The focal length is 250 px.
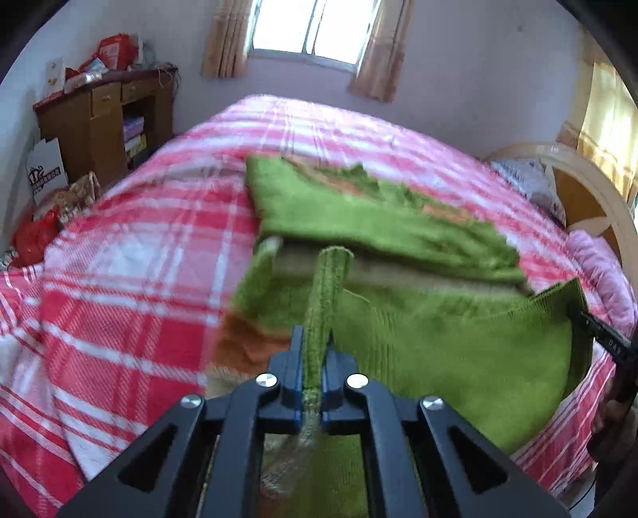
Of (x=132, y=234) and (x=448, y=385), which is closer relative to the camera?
(x=448, y=385)

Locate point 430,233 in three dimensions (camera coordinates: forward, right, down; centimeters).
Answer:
(27.2, 14.5, -4.7)

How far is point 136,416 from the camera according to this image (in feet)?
0.313

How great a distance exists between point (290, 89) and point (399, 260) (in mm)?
2087

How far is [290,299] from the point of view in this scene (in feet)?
0.566

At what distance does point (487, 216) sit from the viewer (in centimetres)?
45.2

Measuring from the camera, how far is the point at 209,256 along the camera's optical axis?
185mm

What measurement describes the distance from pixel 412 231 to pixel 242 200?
0.631 feet

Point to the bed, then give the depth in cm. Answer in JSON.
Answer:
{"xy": [140, 259], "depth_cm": 16.5}

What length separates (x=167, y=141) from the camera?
168.5cm

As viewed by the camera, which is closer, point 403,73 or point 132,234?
point 132,234

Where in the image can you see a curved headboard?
(590, 187)

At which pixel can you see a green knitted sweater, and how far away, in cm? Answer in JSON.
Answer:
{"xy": [399, 223], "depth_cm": 26.8}

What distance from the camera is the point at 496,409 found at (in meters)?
0.117

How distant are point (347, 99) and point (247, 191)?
2049 mm

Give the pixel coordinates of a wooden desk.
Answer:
(104, 120)

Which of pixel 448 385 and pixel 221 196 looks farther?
pixel 221 196

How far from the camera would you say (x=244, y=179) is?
279 millimetres

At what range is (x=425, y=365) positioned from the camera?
146mm

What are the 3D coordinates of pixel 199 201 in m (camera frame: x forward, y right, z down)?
(0.231, -0.117, -0.073)

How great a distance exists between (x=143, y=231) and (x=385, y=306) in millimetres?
226
